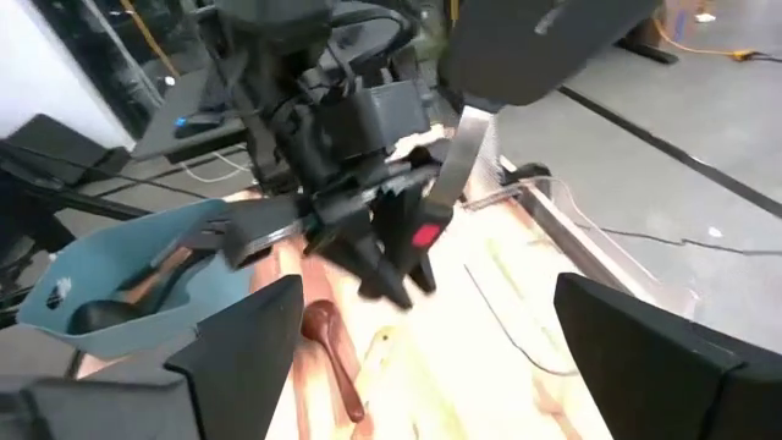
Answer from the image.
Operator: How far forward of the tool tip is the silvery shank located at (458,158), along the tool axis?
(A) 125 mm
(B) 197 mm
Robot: A
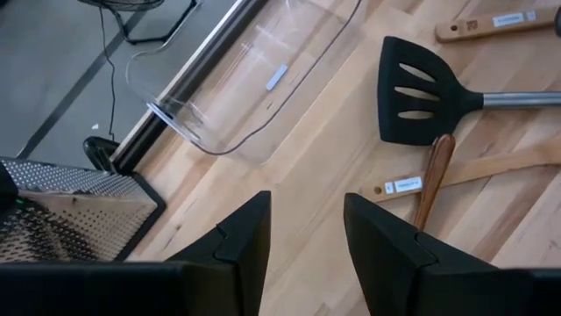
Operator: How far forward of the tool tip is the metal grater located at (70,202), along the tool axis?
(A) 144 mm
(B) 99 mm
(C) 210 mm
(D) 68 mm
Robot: A
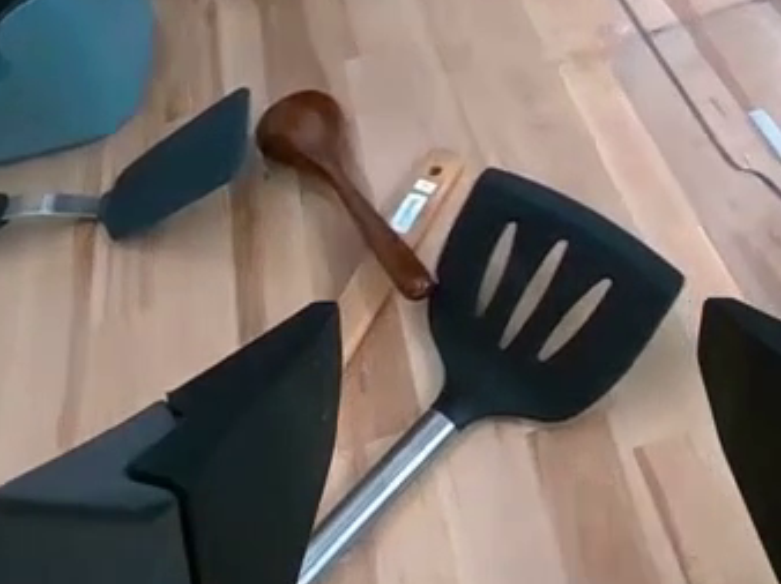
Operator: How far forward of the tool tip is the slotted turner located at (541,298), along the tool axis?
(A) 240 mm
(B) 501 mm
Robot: A
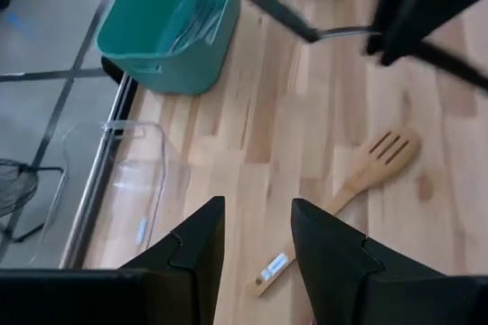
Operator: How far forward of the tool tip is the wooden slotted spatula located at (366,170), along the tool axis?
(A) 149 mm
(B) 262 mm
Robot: B
